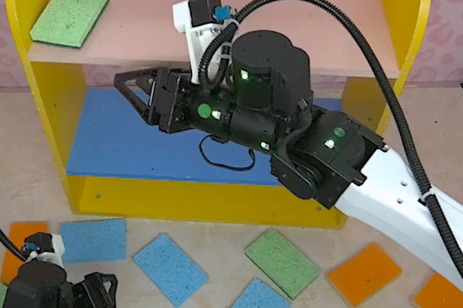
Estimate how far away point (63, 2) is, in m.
0.747
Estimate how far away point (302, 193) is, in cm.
50.1
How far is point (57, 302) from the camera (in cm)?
62.3
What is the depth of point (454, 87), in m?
1.250
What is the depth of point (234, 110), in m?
0.543
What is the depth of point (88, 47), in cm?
71.7
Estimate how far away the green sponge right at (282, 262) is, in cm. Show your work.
Edges: (256, 237), (307, 288)
Real span ~ 12.2 cm
Span in pixels = sqrt((307 - 256)**2 + (288 - 237)**2) = 72 px
Focal length ~ 530 px
Depth = focal length * real span / span in pixels = 530 * 12.2 / 72 = 89.8 cm
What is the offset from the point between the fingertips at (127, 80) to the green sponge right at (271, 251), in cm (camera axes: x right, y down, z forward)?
22.0, 27.3, 31.0
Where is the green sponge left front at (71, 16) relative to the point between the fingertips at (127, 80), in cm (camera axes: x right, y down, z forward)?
-8.6, -9.7, 9.0
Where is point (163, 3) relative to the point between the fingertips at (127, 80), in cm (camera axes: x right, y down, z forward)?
4.6, -7.6, -6.1
